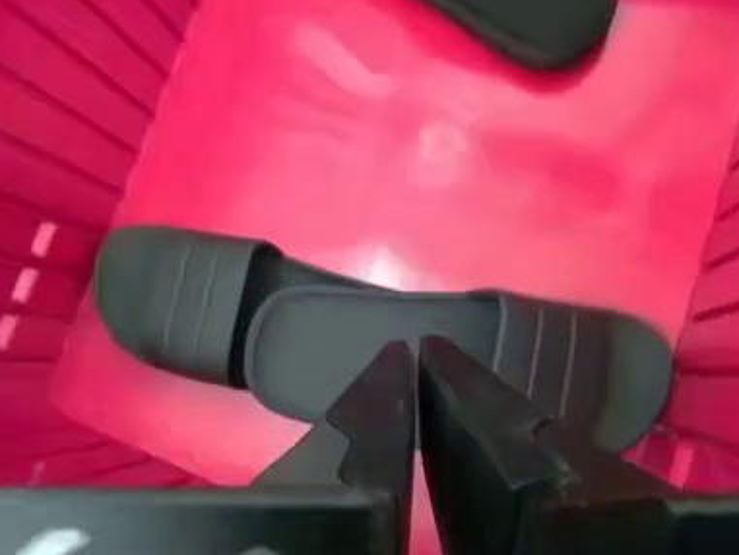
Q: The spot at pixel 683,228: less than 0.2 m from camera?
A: No.
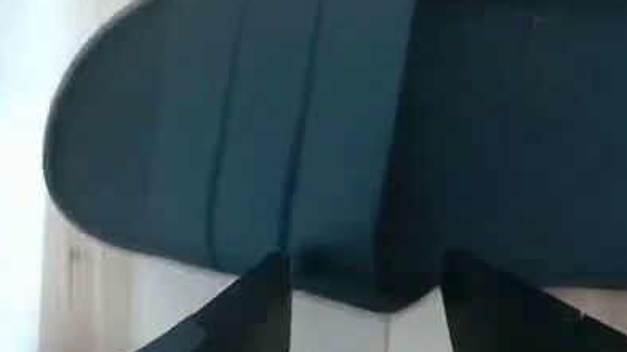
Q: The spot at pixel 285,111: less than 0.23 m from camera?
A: Yes.
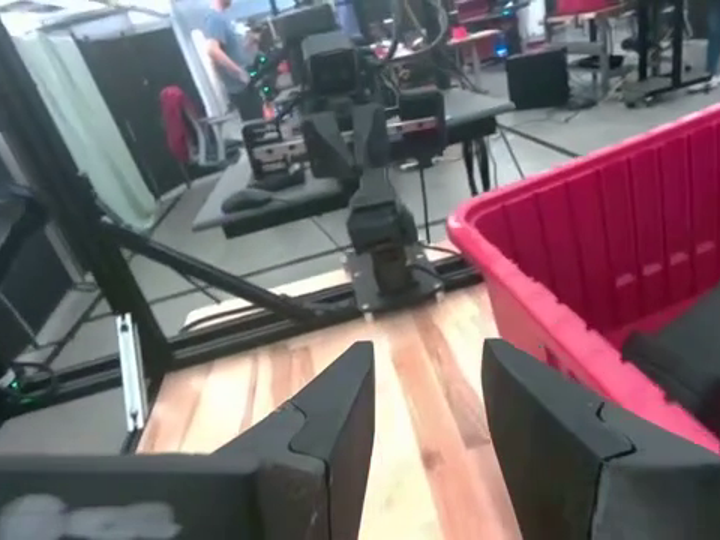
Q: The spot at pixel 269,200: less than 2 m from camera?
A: Yes.
